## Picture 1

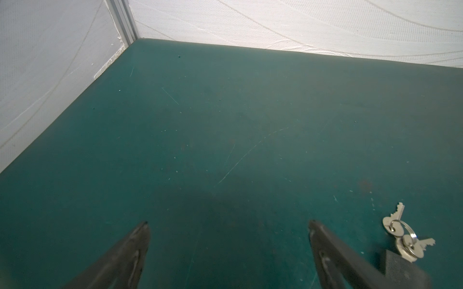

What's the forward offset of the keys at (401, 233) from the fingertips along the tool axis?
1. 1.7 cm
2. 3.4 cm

2. 3.4 cm

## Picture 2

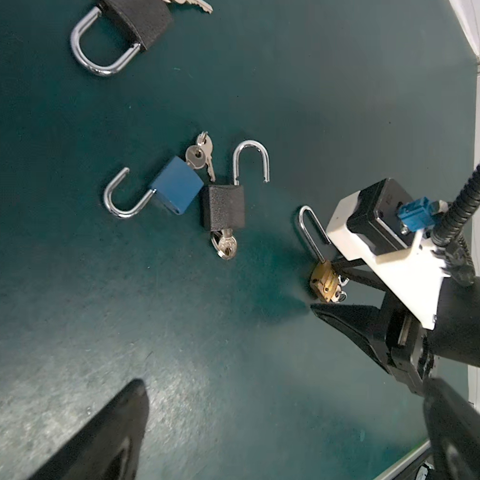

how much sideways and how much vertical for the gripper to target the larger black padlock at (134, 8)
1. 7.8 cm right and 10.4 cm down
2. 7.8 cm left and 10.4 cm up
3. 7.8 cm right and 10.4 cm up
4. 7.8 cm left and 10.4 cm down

2. 7.8 cm left and 10.4 cm up

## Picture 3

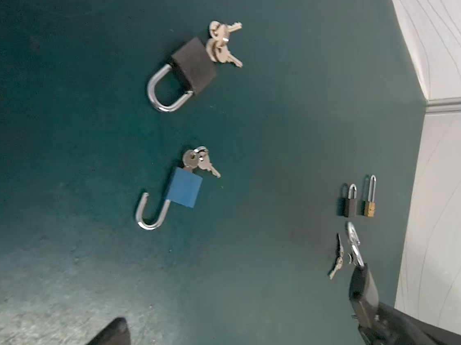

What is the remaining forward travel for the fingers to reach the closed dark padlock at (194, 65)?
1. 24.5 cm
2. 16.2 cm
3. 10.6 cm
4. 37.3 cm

2. 16.2 cm

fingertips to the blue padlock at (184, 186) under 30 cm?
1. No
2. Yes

2. Yes

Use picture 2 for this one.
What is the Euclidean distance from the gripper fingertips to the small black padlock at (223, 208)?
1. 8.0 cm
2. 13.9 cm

2. 13.9 cm

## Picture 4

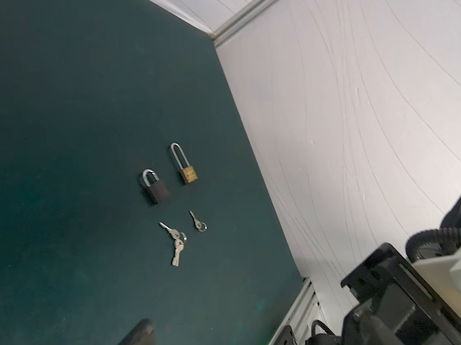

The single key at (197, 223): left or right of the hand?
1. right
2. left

2. left

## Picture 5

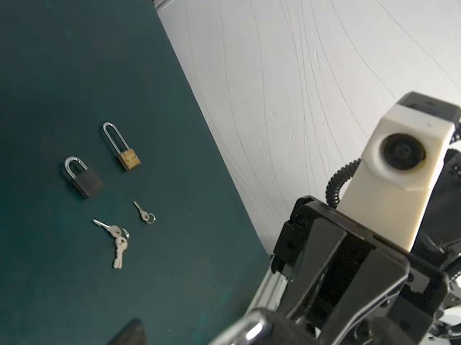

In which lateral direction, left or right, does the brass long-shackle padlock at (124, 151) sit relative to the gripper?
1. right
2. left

2. left

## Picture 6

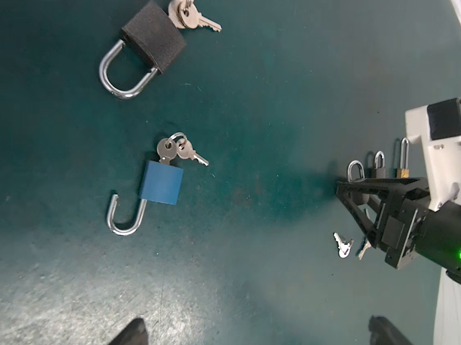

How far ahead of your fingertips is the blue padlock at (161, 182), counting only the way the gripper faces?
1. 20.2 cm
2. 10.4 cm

2. 10.4 cm

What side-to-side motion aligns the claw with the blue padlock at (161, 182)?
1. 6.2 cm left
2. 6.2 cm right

1. 6.2 cm left

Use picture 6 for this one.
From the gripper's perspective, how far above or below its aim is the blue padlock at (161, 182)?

0.3 cm up.

